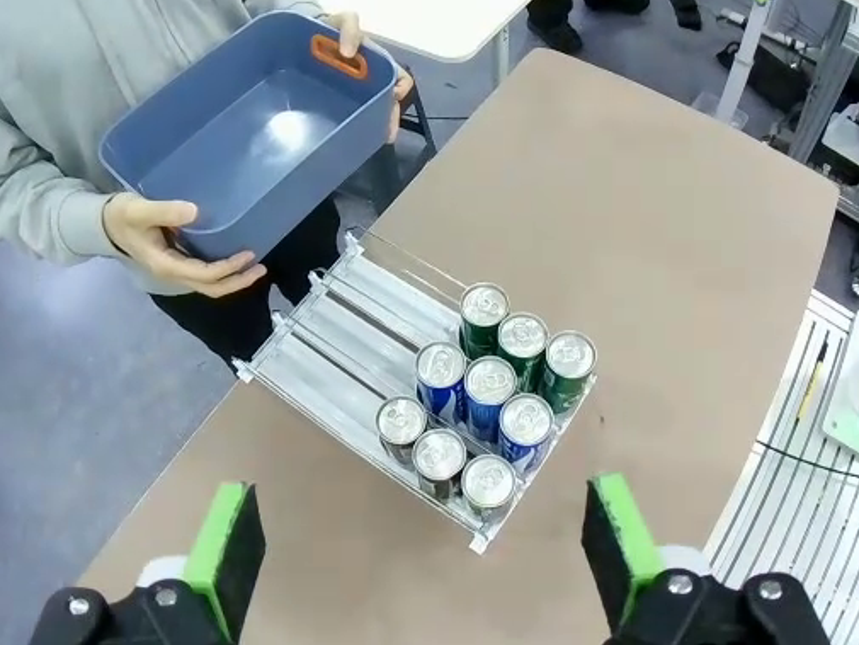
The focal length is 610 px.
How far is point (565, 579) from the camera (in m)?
0.622
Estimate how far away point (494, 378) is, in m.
0.592
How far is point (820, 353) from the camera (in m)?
0.863
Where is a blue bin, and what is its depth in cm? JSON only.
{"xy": [273, 119], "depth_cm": 67.7}
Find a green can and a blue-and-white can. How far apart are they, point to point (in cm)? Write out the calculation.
Green can: at (570, 353), depth ~ 59.9 cm
Blue-and-white can: at (439, 363), depth ~ 60.7 cm
Difference across the image ~ 13.1 cm
Depth difference = 60.7 - 59.9 = 0.8 cm
Straight-line distance = sqrt(difference across the image**2 + depth difference**2) = sqrt(13.1**2 + 0.8**2) = 13.1 cm
